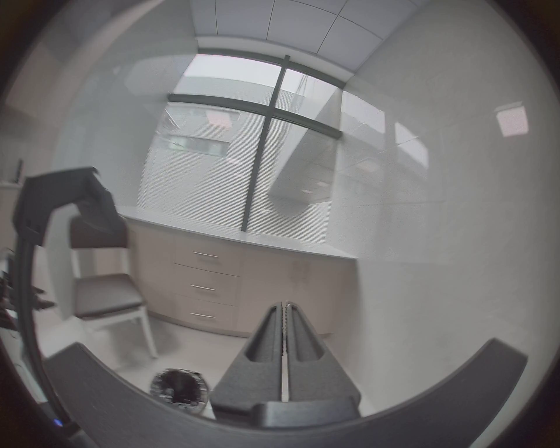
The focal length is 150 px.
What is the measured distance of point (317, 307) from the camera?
3.292ft

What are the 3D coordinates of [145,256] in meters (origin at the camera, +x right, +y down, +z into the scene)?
(-0.904, 0.219, 0.794)

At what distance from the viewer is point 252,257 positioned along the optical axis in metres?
0.905

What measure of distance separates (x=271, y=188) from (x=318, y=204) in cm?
49.4

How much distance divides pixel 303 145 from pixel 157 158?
4.854 feet

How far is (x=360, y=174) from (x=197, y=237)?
4.168ft

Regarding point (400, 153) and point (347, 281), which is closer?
point (400, 153)

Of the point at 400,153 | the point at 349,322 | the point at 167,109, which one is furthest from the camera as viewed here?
the point at 167,109

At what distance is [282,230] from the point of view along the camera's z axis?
1414 millimetres

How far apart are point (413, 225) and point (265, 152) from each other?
1282 millimetres

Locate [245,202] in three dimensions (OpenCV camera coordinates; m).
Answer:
(-0.308, -0.191, 1.324)

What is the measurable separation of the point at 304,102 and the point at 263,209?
1.278 meters

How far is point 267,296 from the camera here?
0.940 metres

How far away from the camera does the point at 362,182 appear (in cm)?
107.9

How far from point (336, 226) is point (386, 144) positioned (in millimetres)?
796

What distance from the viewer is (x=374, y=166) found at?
3.142 ft

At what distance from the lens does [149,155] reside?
3.799 ft

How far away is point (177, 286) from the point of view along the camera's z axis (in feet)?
2.773

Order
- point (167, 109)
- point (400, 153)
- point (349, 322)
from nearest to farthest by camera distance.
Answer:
1. point (400, 153)
2. point (349, 322)
3. point (167, 109)

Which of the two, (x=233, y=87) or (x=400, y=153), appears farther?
(x=233, y=87)

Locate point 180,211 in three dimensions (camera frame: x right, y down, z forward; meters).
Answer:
(-0.925, -0.111, 1.241)

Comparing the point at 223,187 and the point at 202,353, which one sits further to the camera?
the point at 223,187

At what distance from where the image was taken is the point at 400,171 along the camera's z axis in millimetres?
726
